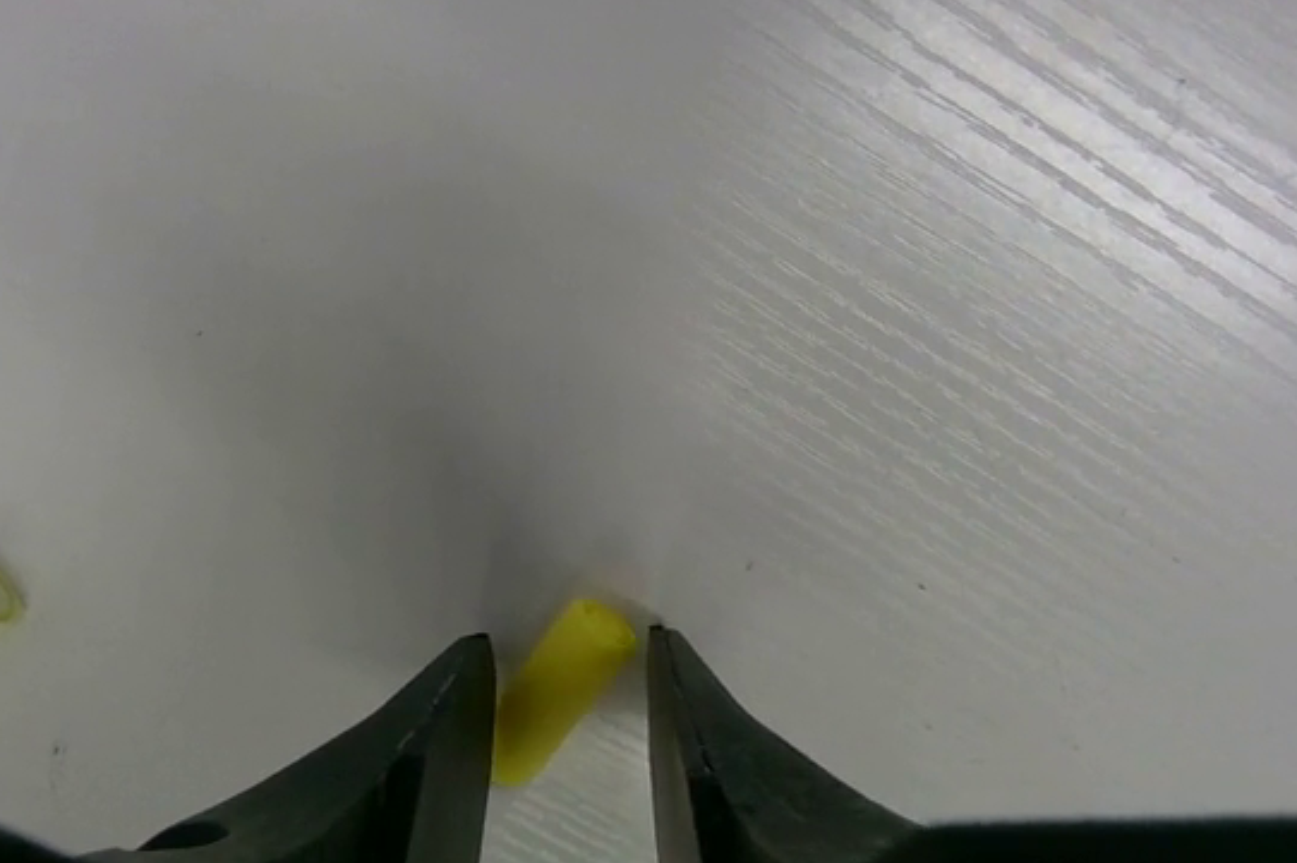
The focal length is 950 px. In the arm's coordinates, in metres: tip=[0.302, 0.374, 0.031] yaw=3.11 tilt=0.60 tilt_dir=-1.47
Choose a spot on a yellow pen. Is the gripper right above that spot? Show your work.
Yellow pen: at (550, 696)
Where the gripper would land: (569, 649)
Gap right in the picture ≈ -0.004 m
Gap up in the picture ≈ -0.008 m
Picture right, in the arm's axes = (cos(yaw), sin(yaw)) = (cos(3.11), sin(3.11)) = (-1.000, 0.032)
Picture up, in the arm's axes = (-sin(yaw), cos(yaw)) = (-0.032, -1.000)
Move = gap right × picture right + gap up × picture up = -0.004 × (-1.000, 0.032) + (-0.008) × (-0.032, -1.000) = (0.004, 0.008) m
Goal = tip + move = (0.302, 0.374) + (0.004, 0.008) = (0.306, 0.382) m
Distance to move = √(0.004² + 0.008²) = 0.009 m
Lined up (within 0.02 m)? 0.009 < 0.02, so yes
